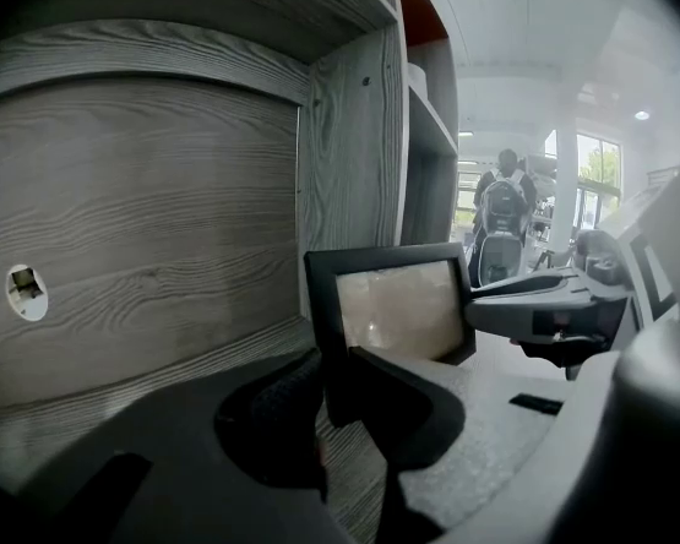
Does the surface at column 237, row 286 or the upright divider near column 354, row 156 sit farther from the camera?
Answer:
The surface at column 237, row 286.
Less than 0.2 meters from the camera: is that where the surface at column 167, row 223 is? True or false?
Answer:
True.
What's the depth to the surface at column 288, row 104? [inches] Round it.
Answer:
6 inches.
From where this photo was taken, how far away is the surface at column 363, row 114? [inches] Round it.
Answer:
5 inches.
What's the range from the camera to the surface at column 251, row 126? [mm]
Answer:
145 millimeters.
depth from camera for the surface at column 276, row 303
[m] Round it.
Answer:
0.23 meters.
